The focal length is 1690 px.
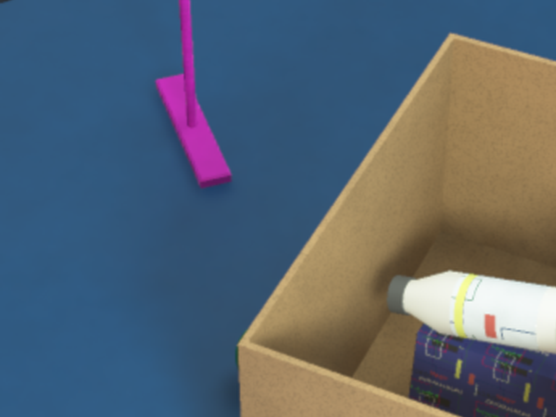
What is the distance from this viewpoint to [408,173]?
137.2 cm

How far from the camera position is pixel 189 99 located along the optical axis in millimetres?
1597

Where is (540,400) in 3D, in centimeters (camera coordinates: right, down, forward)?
(20.0, 14.6, 130.1)

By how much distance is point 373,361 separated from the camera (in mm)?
1411

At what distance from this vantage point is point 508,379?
4.281 ft

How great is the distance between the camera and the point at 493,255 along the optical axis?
1.501 metres

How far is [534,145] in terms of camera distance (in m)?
1.411

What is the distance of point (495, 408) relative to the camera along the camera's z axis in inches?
52.16

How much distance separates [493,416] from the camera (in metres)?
1.330

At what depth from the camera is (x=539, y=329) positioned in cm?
125.5
